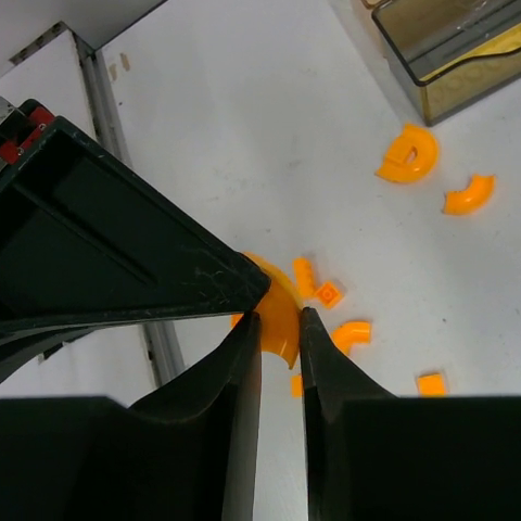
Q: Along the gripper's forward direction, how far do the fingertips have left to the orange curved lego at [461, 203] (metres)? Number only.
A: 0.158
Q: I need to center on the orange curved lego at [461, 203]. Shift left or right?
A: right
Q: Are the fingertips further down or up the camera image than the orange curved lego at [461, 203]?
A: down
